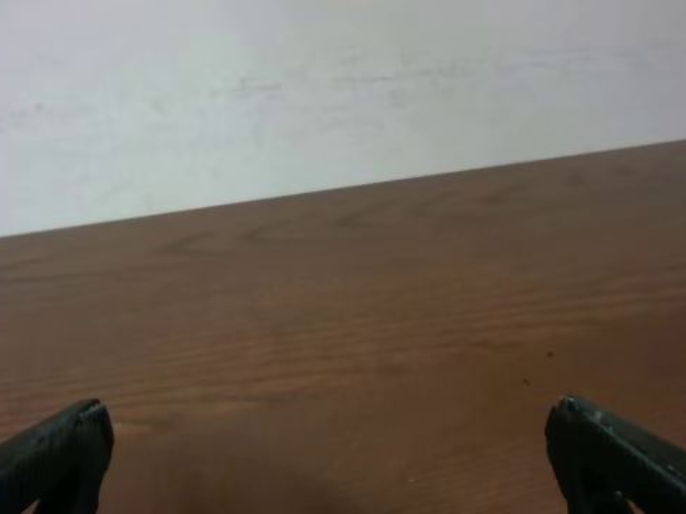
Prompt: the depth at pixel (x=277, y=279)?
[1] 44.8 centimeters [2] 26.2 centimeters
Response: [1] 44.8 centimeters

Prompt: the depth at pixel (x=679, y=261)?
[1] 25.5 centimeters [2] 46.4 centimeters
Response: [2] 46.4 centimeters

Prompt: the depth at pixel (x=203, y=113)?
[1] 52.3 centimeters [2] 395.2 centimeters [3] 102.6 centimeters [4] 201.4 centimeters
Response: [1] 52.3 centimeters

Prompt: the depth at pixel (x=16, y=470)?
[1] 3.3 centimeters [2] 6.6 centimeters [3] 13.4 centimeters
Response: [2] 6.6 centimeters

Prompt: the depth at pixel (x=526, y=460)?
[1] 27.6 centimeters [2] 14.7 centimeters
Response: [1] 27.6 centimeters

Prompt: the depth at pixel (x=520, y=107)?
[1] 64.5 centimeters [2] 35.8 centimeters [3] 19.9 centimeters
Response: [1] 64.5 centimeters

